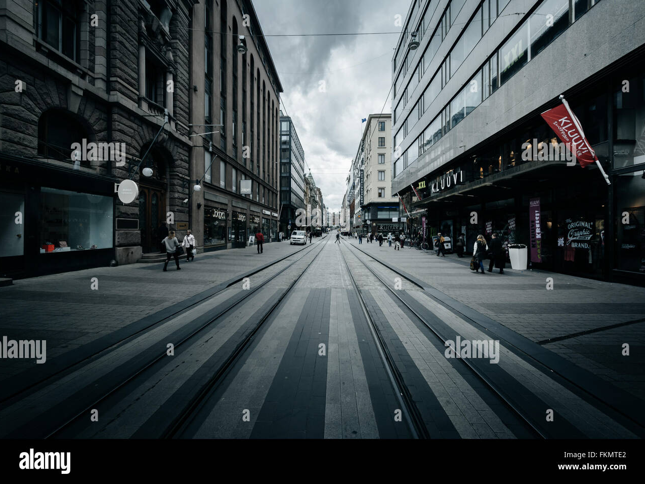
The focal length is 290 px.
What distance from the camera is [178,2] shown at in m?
17.8

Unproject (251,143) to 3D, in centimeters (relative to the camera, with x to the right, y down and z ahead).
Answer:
(-873, -1206, 3516)

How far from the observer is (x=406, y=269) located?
44.6 ft

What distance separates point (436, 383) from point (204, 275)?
1005cm

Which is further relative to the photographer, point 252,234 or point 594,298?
point 252,234

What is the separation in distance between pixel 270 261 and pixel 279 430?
14.0 m

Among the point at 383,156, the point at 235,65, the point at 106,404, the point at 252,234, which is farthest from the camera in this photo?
the point at 383,156

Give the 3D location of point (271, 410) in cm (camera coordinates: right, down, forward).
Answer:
(-52, 171, 291)

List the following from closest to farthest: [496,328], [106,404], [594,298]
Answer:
[106,404], [496,328], [594,298]

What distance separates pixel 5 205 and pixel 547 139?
807 inches

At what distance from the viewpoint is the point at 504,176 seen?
41.4ft

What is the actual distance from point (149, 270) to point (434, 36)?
2845 centimetres

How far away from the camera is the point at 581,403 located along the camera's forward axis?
10.1 ft

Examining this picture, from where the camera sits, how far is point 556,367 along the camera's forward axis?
3874 mm

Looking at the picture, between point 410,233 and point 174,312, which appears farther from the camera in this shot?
point 410,233

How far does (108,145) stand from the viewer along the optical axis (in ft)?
41.9

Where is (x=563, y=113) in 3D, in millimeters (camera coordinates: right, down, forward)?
(8405, -4485, 9981)

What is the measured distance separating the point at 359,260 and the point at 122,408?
1624 centimetres

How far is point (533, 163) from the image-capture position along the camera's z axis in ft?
35.8

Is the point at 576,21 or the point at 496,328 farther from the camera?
the point at 576,21

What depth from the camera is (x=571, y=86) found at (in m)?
10.8

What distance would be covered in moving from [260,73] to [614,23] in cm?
4027

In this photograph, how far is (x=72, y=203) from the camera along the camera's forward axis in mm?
11418
